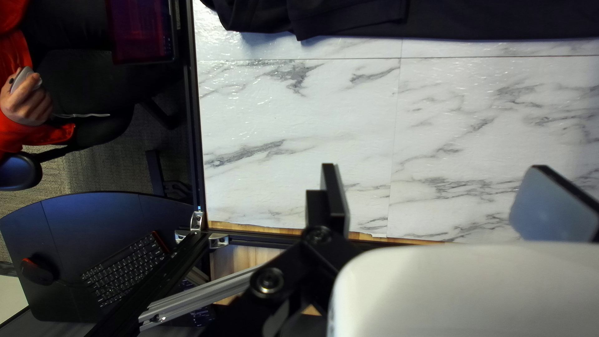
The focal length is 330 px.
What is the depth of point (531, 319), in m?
0.063
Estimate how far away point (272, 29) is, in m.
0.461
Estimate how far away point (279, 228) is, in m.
0.561
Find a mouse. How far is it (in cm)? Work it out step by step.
Pixel: (38, 273)
Endpoints: (32, 281), (44, 259)
Apparent size = √((44 − 32)² + (281 − 259)²) = 25 px
True size ≈ 6.8 cm
Distance from the camera = focal length × true size ÷ apparent size = 330 × 6.8 ÷ 25 = 89.8 cm
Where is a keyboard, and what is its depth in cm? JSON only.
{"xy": [113, 276], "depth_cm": 87.9}
